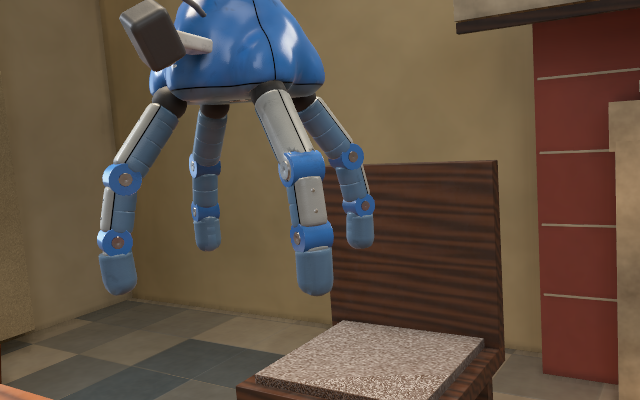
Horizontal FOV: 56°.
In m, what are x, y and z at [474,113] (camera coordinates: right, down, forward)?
(0.727, -0.407, 2.851)

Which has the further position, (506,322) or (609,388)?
(506,322)

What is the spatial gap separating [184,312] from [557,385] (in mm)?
2339

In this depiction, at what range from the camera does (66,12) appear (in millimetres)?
3912

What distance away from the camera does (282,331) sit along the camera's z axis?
3.413 metres

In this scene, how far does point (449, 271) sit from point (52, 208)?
2.996 meters

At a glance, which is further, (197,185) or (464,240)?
(464,240)

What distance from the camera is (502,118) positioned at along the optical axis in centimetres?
278.4

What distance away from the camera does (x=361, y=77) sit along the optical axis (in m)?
3.140

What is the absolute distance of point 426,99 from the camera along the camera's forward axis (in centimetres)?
296.8

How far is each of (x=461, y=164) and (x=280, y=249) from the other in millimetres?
2121

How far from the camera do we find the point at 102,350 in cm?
332.0

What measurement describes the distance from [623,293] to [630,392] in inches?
15.13

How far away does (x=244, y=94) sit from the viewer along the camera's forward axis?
0.325 m

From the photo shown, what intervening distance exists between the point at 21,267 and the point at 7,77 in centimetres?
113.4

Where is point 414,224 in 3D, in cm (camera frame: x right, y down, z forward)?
(26.3, 6.8, 168.7)

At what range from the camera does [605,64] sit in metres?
2.321

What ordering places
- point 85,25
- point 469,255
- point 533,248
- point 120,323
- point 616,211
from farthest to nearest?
point 85,25, point 120,323, point 533,248, point 616,211, point 469,255

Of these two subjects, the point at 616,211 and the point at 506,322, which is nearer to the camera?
the point at 616,211

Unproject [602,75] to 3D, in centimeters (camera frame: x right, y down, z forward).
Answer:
(108.8, -47.9, 233.1)

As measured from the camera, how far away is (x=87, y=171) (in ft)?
13.285

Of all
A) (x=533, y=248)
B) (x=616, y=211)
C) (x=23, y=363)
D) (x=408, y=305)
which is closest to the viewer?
(x=408, y=305)

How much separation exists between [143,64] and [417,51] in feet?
6.349
